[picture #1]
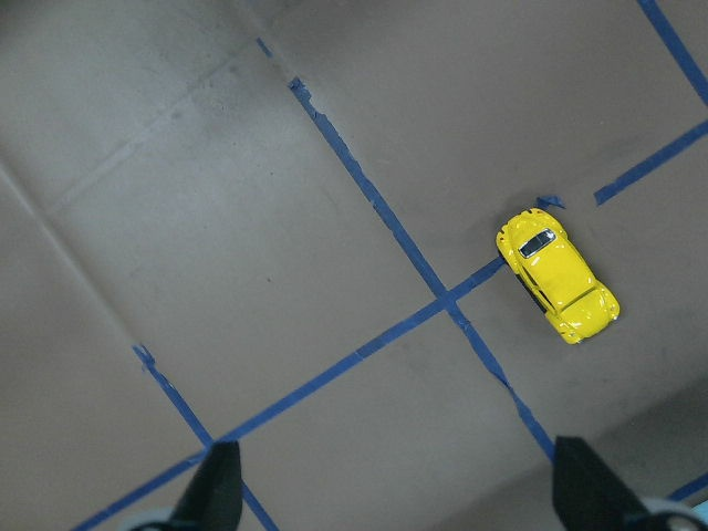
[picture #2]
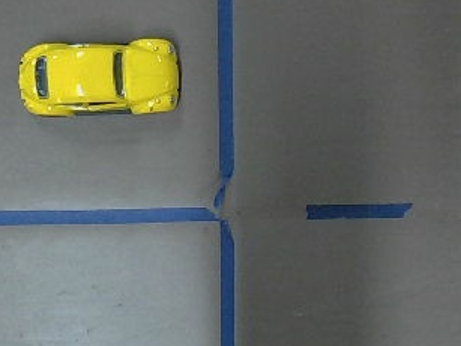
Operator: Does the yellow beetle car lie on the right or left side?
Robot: Left
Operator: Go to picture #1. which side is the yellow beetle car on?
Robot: Right
